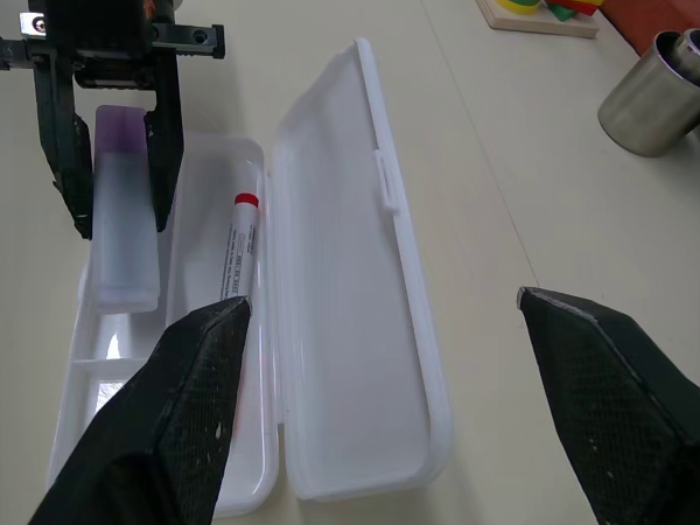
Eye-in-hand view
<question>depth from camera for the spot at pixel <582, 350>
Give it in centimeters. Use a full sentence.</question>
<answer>From the viewpoint of this photo, the spot at pixel <582, 350> is 7.7 centimeters away.</answer>
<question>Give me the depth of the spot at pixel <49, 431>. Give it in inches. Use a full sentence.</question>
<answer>Measured from the camera, the spot at pixel <49, 431> is 7.3 inches away.</answer>
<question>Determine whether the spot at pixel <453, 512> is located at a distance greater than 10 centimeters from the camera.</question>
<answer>Yep.</answer>
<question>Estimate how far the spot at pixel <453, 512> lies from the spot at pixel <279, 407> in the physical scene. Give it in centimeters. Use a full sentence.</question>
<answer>From the spot at pixel <279, 407> to the spot at pixel <453, 512> it is 9.5 centimeters.</answer>
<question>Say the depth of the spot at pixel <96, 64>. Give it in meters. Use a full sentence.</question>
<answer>In this image, the depth of the spot at pixel <96, 64> is roughly 0.189 meters.</answer>
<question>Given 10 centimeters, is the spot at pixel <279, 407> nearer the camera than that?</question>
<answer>Nope.</answer>
